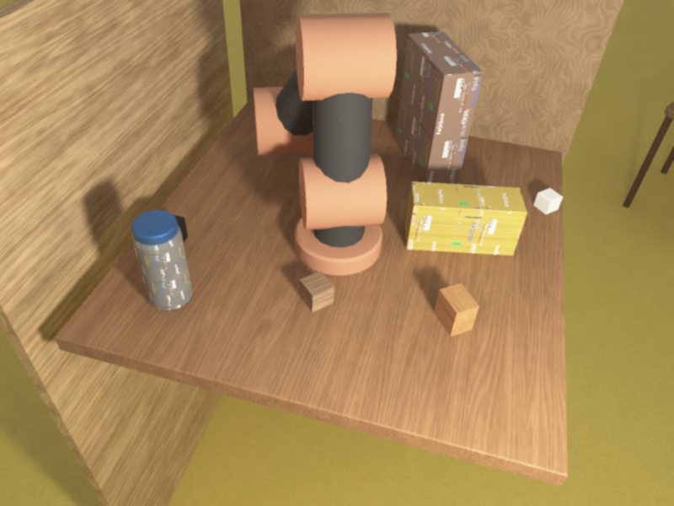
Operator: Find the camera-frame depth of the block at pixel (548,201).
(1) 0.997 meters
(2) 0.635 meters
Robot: 1
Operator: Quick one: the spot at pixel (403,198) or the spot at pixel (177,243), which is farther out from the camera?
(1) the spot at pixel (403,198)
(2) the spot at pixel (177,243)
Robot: 1
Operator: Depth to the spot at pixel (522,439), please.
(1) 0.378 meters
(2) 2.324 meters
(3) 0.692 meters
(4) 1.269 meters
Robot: 3
